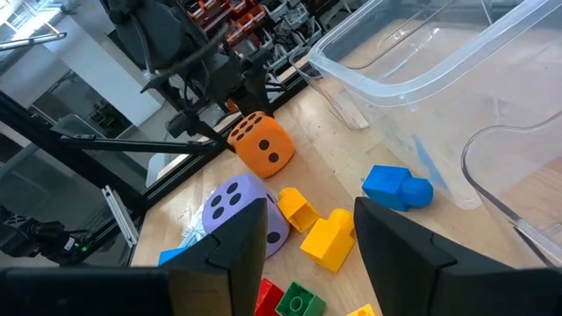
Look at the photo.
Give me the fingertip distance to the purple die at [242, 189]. 22.7 centimetres
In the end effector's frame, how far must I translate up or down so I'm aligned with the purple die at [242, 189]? down by 9.1 centimetres
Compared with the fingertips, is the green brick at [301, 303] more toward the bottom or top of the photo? bottom
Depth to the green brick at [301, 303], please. 25.2 centimetres
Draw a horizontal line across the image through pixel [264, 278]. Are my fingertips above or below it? above
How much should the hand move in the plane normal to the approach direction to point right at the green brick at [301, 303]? right by 0.6 centimetres, down by 15.3 centimetres
